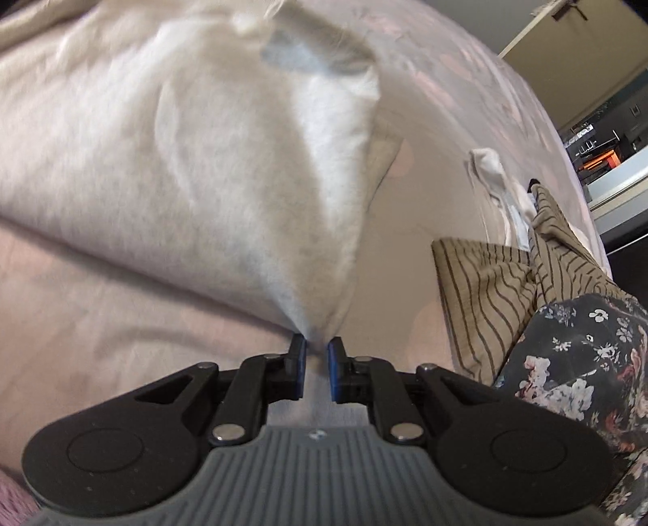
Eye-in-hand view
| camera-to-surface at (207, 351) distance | 15.6cm |
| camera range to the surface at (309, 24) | 18.9cm |
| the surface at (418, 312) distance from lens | 21.6cm |
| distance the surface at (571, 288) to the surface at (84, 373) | 38.4cm |
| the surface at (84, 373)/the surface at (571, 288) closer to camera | The surface at (84, 373) |
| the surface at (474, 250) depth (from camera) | 24.6cm |
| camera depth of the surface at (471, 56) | 52.7cm |
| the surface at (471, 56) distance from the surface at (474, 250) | 62.0cm |
